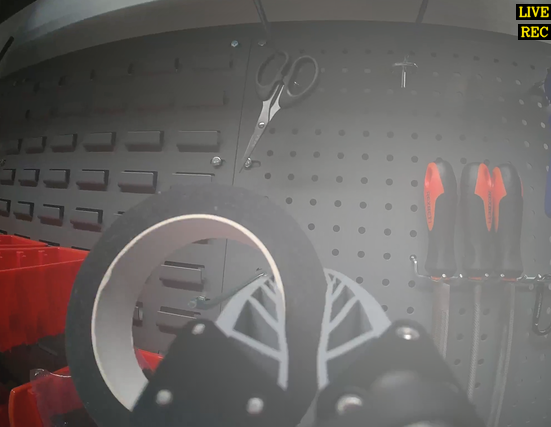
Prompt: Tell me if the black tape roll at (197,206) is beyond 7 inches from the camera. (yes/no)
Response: no

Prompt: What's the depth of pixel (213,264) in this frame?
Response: about 11.5 inches

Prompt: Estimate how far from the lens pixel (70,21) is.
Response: about 21.9 inches

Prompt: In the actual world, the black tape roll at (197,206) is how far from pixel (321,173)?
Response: about 7.2 inches

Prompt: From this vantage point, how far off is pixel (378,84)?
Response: about 10.8 inches

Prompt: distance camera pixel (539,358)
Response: about 8.2 inches

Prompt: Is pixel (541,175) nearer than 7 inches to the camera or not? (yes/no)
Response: no

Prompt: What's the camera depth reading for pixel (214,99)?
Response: about 12.3 inches

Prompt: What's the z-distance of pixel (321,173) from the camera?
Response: about 10.9 inches

